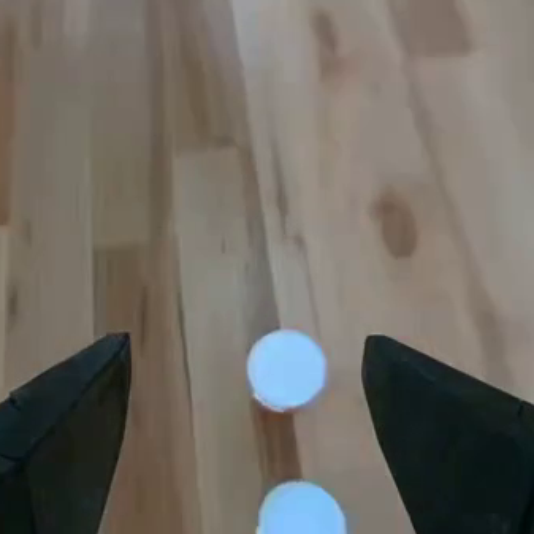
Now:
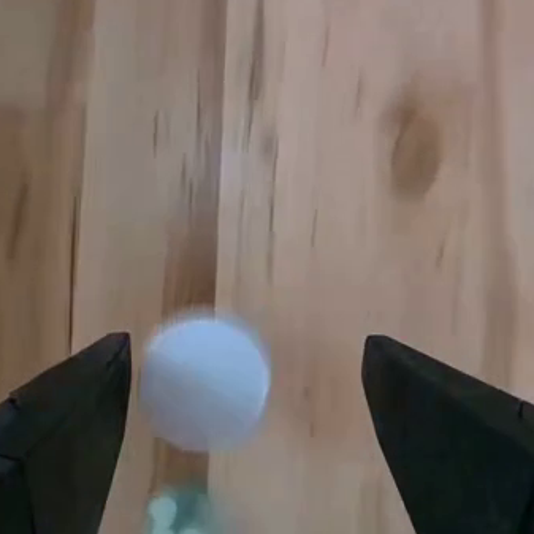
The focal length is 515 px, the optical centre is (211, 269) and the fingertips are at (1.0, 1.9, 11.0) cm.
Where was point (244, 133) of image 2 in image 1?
[282, 235]
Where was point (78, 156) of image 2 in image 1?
[176, 270]
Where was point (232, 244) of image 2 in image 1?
[287, 311]
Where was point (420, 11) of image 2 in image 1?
[381, 142]
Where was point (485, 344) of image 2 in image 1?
[484, 360]
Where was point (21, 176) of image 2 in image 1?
[142, 292]
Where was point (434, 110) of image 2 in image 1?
[406, 200]
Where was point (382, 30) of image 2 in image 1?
[358, 158]
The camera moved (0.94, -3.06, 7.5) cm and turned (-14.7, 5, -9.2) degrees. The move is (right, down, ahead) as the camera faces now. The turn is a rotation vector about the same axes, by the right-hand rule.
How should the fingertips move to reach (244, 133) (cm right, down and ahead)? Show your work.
In image 1: (282, 235)
Lens distortion: small, but the point shifts too little to triangulate reliably
Depth by eye ~ 16.7 cm
Right of the camera = (x - centre x) * depth / focal length = (244 - 211) * 16.7 / 515 = 1.1 cm
Down from the camera = (y - centre y) * depth / focal length = (133 - 269) * 16.7 / 515 = -4.4 cm
From the fingertips = (right, down, depth) - fingertips = (1.1, -4.4, 16.7) - (1.0, 1.9, 11.0) = (0.1, -6.3, 5.7) cm
Would closing now pinch that exact spot? no
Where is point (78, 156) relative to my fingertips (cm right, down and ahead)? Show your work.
In image 1: (176, 270)
Lens distortion: small
Without the rotation = (176, 270) rotated by (14.7, -5, 9.2) degrees = (140, 125)
Shift in x = 140 - 78 = 62 px
Pixels from centre = 140 - 211 = -71 px
Depth = (focal length * move right - pixels from centre * move ahead) / shift = (515 * 0.94 - (-71) * 7.5) / 62 = (484.1 - (-532.5)) / 62 = 1016.6 / 62 = 16.4 cm
Right of the camera = (x - centre x) * depth / focal length = (78 - 211) * 16.4 / 515 = -4.2 cm
Down from the camera = (y - centre y) * depth / focal length = (156 - 269) * 16.4 / 515 = -3.6 cm
From the fingertips = (right, down, depth) - fingertips = (-4.2, -3.6, 16.4) - (1.0, 1.9, 11.0) = (-5.2, -5.5, 5.4) cm
Would closing now pinch that exact spot? no
